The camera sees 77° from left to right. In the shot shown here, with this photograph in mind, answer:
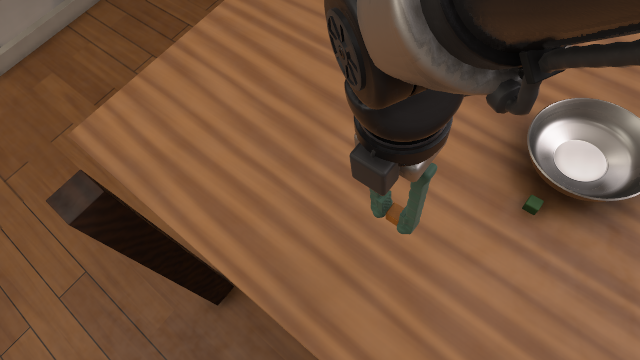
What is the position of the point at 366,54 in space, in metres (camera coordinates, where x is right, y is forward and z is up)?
(0.022, 0.190, 0.059)

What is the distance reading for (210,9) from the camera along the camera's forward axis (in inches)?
80.63

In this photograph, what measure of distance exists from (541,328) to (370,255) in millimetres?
220

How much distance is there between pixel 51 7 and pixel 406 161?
8.297 ft

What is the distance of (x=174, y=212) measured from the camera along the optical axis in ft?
2.046

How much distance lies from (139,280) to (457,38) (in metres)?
1.508

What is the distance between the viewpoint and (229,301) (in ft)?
4.394

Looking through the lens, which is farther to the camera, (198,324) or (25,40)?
(25,40)

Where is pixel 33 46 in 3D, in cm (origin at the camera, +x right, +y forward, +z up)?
(-146.5, 206.9, 68.3)

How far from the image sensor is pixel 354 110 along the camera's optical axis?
0.253 meters

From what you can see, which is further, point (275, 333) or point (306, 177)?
point (275, 333)

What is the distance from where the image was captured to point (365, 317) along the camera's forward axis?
515mm

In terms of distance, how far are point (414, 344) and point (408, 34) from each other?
17.41 inches

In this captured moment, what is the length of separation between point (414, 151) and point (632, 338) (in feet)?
1.333

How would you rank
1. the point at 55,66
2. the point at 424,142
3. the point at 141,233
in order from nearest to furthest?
the point at 424,142 → the point at 141,233 → the point at 55,66

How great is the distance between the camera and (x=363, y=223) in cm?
57.4

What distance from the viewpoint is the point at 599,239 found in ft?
1.710

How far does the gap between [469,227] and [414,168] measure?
11.81 inches

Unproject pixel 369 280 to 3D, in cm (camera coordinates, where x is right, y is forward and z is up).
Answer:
(6.6, 53.6, -13.3)

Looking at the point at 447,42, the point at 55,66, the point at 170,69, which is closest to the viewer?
the point at 447,42

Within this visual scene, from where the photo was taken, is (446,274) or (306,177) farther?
(306,177)

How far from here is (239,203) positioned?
61.6 centimetres

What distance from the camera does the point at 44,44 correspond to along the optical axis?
2.095 m
